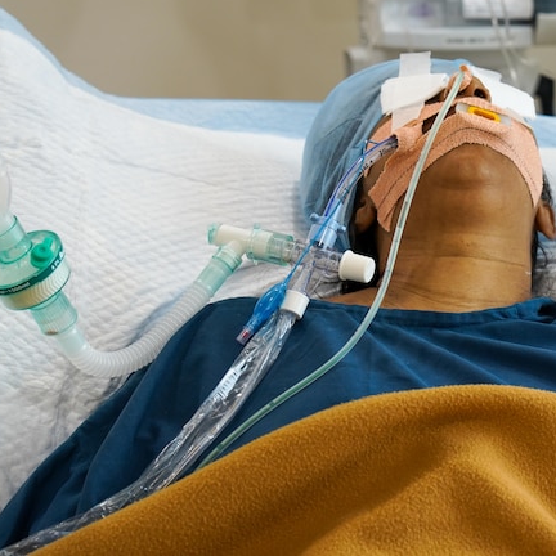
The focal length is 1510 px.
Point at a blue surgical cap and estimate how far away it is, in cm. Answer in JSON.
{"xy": [346, 133], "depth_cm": 111.5}
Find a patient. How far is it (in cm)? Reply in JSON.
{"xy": [413, 324], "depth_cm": 99.5}
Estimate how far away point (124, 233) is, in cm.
108.8
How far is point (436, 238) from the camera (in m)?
1.051
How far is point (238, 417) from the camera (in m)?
0.932
